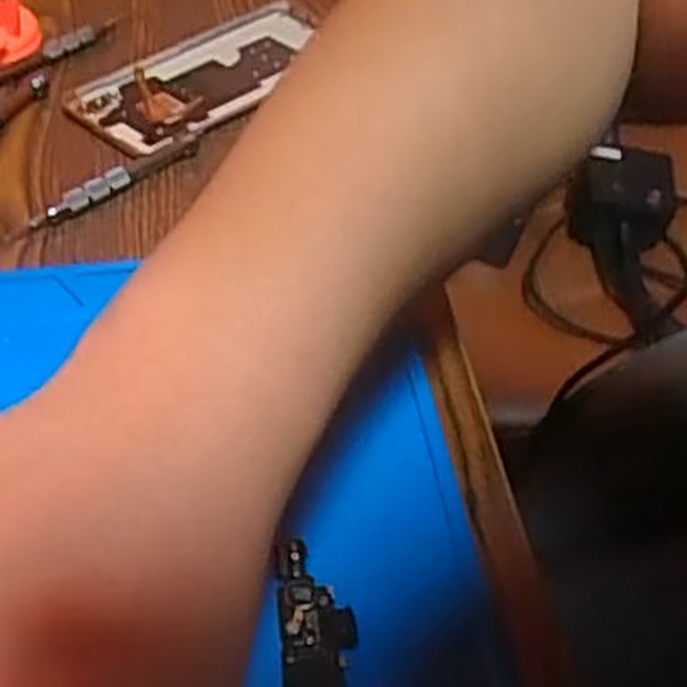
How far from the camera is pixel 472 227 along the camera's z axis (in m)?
0.299

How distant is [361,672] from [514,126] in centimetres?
16.1

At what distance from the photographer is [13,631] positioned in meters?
0.169

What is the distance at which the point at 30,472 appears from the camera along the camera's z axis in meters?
0.196

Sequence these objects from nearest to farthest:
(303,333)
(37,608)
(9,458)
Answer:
(37,608) → (9,458) → (303,333)

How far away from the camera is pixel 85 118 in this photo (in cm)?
51.5

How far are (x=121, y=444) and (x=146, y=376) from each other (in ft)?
0.060

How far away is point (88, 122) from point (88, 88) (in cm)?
2.3

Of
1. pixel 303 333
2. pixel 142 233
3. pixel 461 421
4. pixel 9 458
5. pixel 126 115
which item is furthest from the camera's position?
pixel 126 115

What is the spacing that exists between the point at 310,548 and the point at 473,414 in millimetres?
86

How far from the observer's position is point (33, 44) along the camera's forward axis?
546 millimetres

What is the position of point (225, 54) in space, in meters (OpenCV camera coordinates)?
(-0.065, -0.157, 0.560)

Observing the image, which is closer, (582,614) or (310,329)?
(310,329)

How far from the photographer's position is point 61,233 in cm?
43.9

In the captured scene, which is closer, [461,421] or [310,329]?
[310,329]

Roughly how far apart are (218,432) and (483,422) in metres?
0.170

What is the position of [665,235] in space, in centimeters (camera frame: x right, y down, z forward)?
(28.5, -9.5, 96.2)

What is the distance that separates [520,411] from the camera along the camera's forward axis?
826 mm

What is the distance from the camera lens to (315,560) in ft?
1.013

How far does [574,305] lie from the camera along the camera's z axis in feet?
3.040

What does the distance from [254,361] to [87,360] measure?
0.123 feet

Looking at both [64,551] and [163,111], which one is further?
[163,111]

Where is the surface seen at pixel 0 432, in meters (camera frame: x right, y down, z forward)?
(-0.072, 0.019, 0.207)
